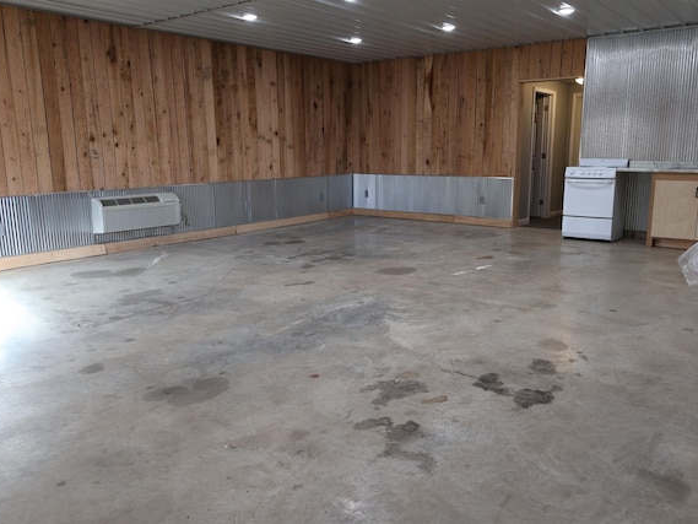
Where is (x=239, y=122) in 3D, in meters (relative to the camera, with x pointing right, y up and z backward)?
(-1.63, 2.10, -8.50)

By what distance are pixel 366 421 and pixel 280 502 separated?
2.25 ft

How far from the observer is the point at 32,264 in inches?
251

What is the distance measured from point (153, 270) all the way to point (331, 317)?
2659mm

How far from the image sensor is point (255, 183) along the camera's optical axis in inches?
348

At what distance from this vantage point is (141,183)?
24.3 feet

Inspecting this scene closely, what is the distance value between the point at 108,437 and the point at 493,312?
2.85 meters

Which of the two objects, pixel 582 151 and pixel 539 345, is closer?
pixel 539 345

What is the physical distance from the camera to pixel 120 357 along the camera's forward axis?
11.6 feet

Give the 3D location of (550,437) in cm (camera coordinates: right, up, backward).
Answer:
(88, -77, -246)

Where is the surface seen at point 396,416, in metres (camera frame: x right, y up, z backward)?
(0.23, -0.74, -2.68)

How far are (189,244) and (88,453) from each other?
544 cm

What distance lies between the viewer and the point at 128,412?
2.78m

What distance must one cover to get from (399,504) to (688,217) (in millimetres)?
6190

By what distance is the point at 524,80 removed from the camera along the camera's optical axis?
8361 millimetres

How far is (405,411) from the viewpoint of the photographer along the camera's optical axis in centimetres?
273

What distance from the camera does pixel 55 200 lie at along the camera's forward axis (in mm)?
6524

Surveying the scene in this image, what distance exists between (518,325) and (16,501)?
3103 millimetres

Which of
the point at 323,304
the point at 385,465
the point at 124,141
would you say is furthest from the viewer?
the point at 124,141

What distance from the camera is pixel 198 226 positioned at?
8.09 m

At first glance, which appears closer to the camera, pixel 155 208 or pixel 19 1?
pixel 19 1

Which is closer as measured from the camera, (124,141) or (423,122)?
(124,141)

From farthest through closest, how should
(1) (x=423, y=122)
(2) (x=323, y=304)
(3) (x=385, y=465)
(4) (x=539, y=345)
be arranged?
(1) (x=423, y=122) → (2) (x=323, y=304) → (4) (x=539, y=345) → (3) (x=385, y=465)
